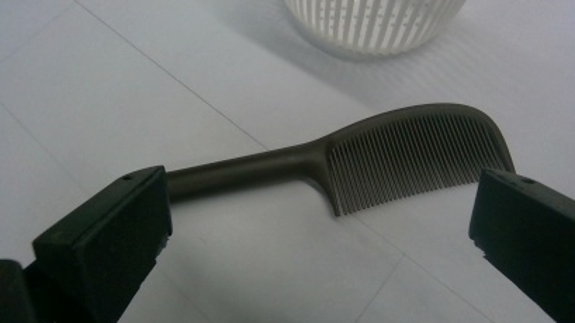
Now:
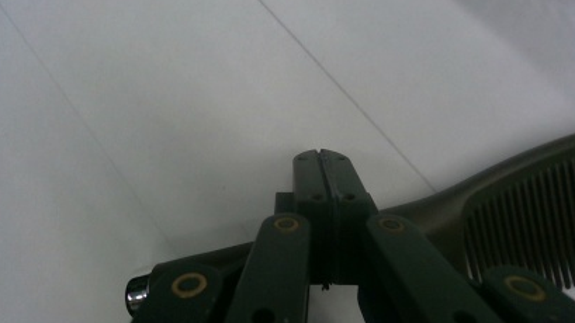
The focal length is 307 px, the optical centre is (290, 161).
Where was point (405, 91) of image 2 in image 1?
[293, 136]
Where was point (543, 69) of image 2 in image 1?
[370, 110]
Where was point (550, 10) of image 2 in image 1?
[367, 78]
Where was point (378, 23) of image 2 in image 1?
[271, 99]
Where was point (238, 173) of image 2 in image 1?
[194, 206]
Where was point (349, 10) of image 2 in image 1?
[252, 95]
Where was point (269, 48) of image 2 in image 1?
[206, 124]
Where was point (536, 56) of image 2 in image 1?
[365, 103]
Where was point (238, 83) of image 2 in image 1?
[188, 149]
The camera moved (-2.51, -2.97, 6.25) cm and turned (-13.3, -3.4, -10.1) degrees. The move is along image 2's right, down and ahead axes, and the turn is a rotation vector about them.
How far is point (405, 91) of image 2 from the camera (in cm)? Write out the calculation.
Match in image 1: (293, 136)
Lens distortion: small
Without the rotation = (293, 136) rotated by (13.3, 3.4, 10.1) degrees = (323, 64)
Disparity in x = 323 − 405 = -82 px
Pixels from centre = 323 − 290 = 33 px
Depth = (focal length × move right − pixels from centre × move ahead) / disparity = (307 × (-2.51) − 33 × 6.25) / (-82) = (-770.57 − 206.25) / (-82) = -976.82 / (-82) = 11.9 cm
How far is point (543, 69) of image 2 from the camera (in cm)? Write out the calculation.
Match in image 1: (370, 110)
Lens distortion: small
Without the rotation = (370, 110) rotated by (13.3, 3.4, 10.1) degrees = (411, 49)
Disparity in x = 411 − 543 = -132 px
Pixels from centre = 411 − 290 = 121 px
Depth = (focal length × move right − pixels from centre × move ahead) / disparity = (307 × (-2.51) − 121 × 6.25) / (-132) = (-770.57 − 756.25) / (-132) = -1526.82 / (-132) = 11.6 cm
